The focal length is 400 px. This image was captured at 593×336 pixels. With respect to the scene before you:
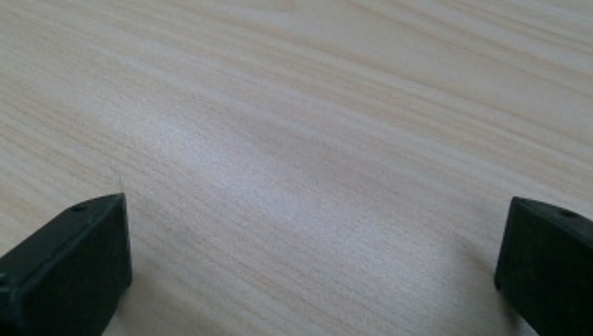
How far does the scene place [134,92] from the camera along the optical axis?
12.2 cm

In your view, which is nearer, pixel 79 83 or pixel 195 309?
pixel 195 309

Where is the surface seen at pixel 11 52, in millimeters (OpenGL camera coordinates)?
(-95, 39, -128)

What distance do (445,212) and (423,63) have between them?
2.06 inches

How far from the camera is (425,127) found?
0.120 metres

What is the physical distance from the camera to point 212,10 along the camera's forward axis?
0.141m

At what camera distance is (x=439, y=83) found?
0.422 ft

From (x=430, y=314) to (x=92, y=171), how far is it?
0.312 ft

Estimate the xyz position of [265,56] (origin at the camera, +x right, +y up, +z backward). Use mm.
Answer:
(-10, 37, -132)

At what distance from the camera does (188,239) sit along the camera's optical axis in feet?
0.326

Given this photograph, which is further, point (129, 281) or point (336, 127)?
point (336, 127)

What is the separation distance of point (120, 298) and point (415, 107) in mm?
98

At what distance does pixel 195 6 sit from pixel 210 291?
101 mm

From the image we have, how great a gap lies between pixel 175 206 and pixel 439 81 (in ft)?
0.293

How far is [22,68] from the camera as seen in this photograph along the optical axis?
125 mm

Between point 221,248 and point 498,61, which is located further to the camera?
point 498,61

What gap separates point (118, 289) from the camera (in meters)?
0.082

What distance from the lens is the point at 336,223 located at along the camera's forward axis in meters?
0.104

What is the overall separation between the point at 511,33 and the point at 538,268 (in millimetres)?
93

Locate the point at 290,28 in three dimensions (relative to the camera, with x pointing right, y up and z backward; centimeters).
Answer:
(-0.2, 4.8, -13.8)

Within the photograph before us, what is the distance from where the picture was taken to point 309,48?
0.134m
